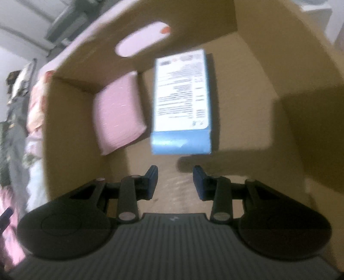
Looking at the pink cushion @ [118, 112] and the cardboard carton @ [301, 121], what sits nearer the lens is the cardboard carton.
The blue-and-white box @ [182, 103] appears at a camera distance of 174 millimeters.
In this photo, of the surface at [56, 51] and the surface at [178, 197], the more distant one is the surface at [56, 51].
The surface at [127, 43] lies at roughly 197 millimeters from the camera.
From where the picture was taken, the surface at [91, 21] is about 1258 millimeters away.
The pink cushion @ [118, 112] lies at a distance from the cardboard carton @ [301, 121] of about 236 millimeters.
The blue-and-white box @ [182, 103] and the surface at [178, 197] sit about 115 millimeters from each other.
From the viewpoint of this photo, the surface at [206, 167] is 185 millimeters away.
